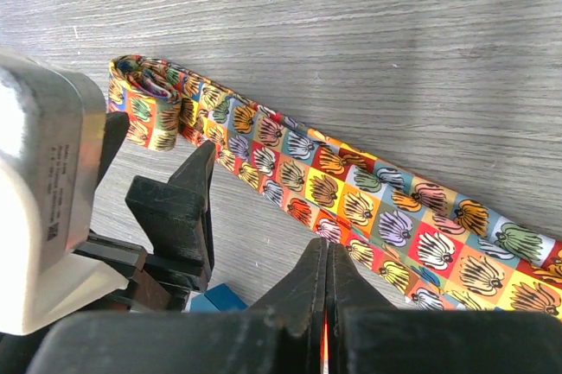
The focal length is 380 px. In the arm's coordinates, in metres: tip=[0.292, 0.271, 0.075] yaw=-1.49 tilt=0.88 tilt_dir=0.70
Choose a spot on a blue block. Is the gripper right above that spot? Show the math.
Blue block: at (223, 298)
Going straight down, the gripper lands at: (384, 225)
Error right in the picture ≈ -0.133 m
Error up in the picture ≈ -0.078 m
Picture right, in the arm's axes = (cos(yaw), sin(yaw)) = (cos(-1.49), sin(-1.49)) = (0.081, -0.997)
Picture up, in the arm's axes = (-sin(yaw), cos(yaw)) = (0.997, 0.081)
Move = error right * picture right + error up * picture up = -0.133 * (0.081, -0.997) + (-0.078) * (0.997, 0.081) = (-0.089, 0.126) m
Goal = tip + move = (0.292, 0.271) + (-0.089, 0.126) = (0.203, 0.397) m
Length of the move = sqrt((-0.089)^2 + 0.126^2) = 0.154 m
Lined up (within 0.02 m)? 0.154 >= 0.02, so no
